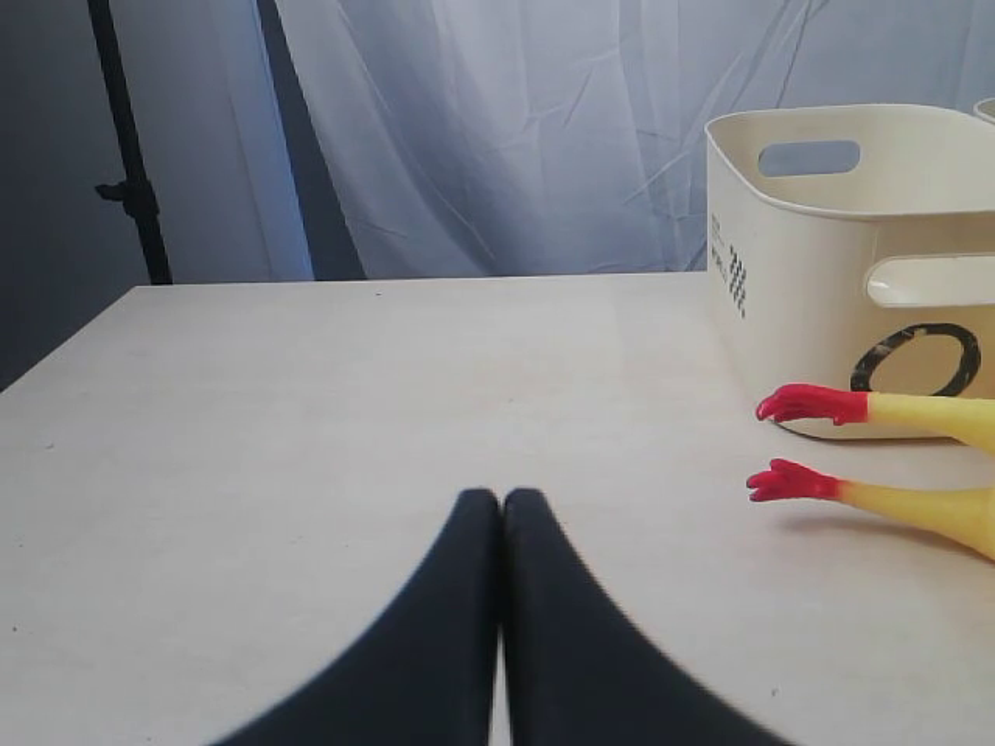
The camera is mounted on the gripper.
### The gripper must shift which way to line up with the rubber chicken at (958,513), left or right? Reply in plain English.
The lateral correction needed for the rubber chicken at (958,513) is to the right.

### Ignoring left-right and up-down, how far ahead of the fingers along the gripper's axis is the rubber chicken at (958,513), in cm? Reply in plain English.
Projected onto the approach axis, the distance from the fingertips to the rubber chicken at (958,513) comes to 19.9 centimeters.

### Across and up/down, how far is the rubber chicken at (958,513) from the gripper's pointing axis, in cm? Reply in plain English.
The sideways and vertical offset from the gripper's axis to the rubber chicken at (958,513) is 20.8 centimeters to the right and 12.5 centimeters down.

